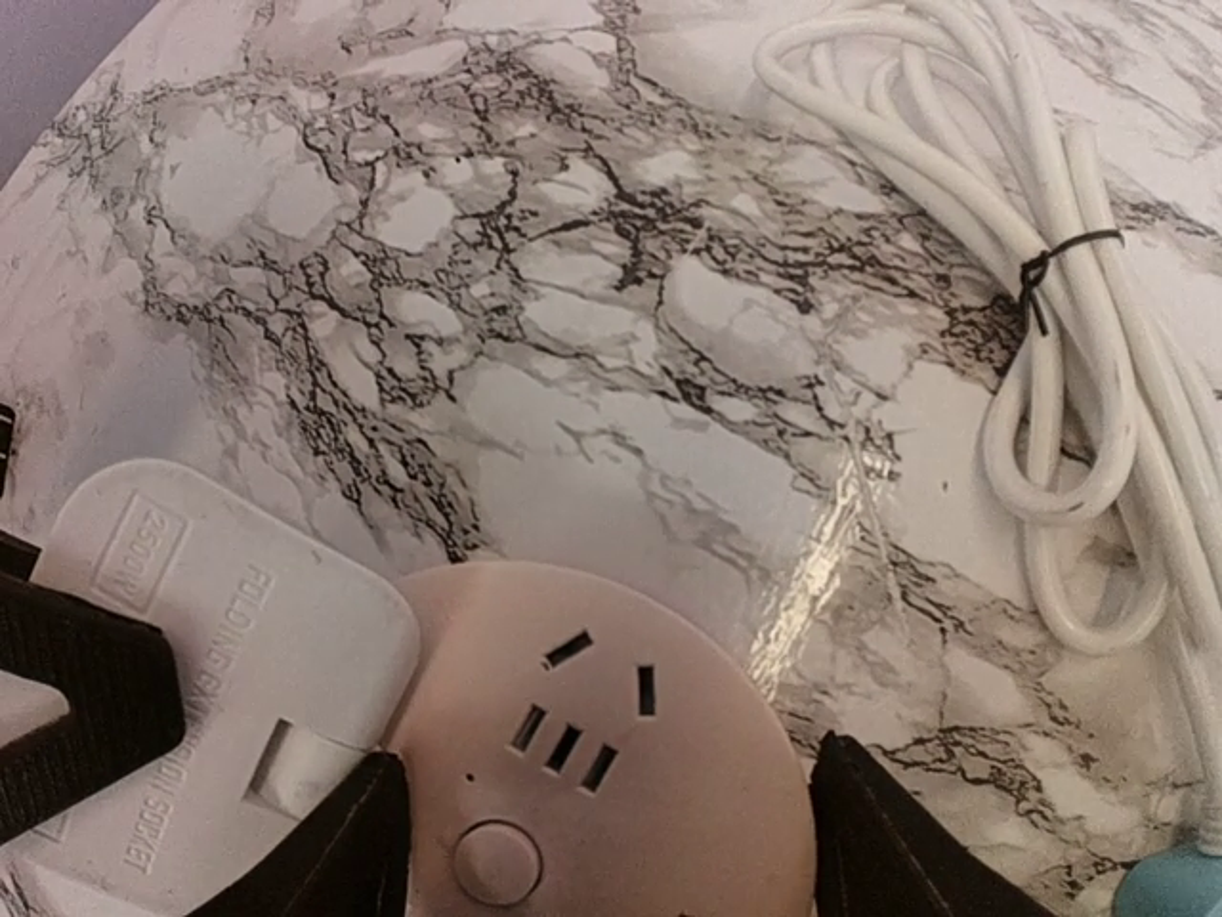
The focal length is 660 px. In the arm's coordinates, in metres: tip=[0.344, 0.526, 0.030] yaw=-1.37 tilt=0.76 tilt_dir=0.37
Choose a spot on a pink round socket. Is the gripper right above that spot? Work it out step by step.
Pink round socket: at (611, 763)
Spot straight below the gripper: (602, 786)
Gap right in the picture ~ 0.002 m
Gap up in the picture ~ 0.005 m
Picture right, in the arm's axes = (cos(yaw), sin(yaw)) = (cos(-1.37), sin(-1.37)) = (0.199, -0.980)
Picture up, in the arm's axes = (-sin(yaw), cos(yaw)) = (0.980, 0.199)
Move = gap right * picture right + gap up * picture up = 0.002 * (0.199, -0.980) + 0.005 * (0.980, 0.199) = (0.005, -0.001) m
Target = tip + move = (0.344, 0.526) + (0.005, -0.001) = (0.349, 0.525) m
Distance to move = sqrt(0.005**2 + (-0.001)**2) = 0.005 m
Lined up (within 0.02 m)? 0.005 < 0.02, so yes
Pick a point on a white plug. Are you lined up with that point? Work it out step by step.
White plug: at (209, 612)
Spot straight below the gripper: (602, 786)
Gap right in the picture ~ -0.046 m
Gap up in the picture ~ 0.025 m
Picture right, in the arm's axes = (cos(yaw), sin(yaw)) = (cos(-1.37), sin(-1.37)) = (0.199, -0.980)
Picture up, in the arm's axes = (-sin(yaw), cos(yaw)) = (0.980, 0.199)
Move = gap right * picture right + gap up * picture up = -0.046 * (0.199, -0.980) + 0.025 * (0.980, 0.199) = (0.015, 0.050) m
Target = tip + move = (0.344, 0.526) + (0.015, 0.050) = (0.359, 0.576) m
Distance to move = sqrt(0.015**2 + 0.050**2) = 0.052 m
Lined up (within 0.02 m)? 0.052 >= 0.02, so no
